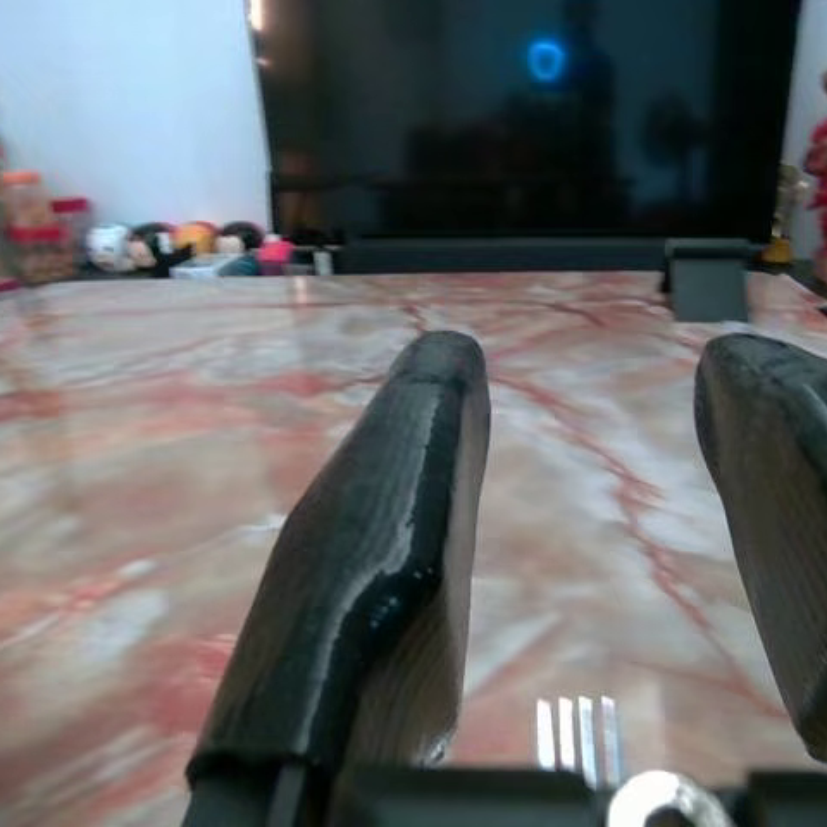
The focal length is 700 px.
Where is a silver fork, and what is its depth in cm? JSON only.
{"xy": [578, 739], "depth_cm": 20.2}
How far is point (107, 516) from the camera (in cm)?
32.7
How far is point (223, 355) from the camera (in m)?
0.55
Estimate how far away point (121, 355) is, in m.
0.56
